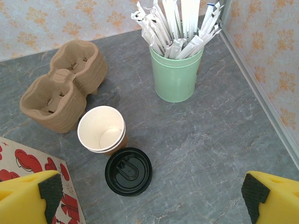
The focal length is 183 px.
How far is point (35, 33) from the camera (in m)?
0.559
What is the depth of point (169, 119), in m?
0.448
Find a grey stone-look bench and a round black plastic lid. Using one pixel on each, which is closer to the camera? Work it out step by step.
Grey stone-look bench: pixel (210, 140), depth ~ 41.6 cm
Round black plastic lid: pixel (128, 171), depth ~ 36.1 cm
Comparison: 36.1 < 41.6
Closer: round black plastic lid
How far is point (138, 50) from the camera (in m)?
0.560
